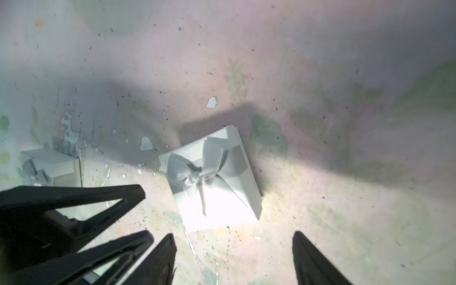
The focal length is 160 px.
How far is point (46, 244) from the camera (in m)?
0.102
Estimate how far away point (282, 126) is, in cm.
13.8
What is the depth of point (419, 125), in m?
0.108
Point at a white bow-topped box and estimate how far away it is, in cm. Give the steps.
Pixel: (206, 168)
Endpoints: (195, 141), (225, 226)
Size in the image = sqrt((225 - 195)^2 + (226 - 141)^2) = 90 px
Real size: about 7.0 cm
Depth = focal length * real size / size in the image = 160 * 7.0 / 90 = 12.4 cm
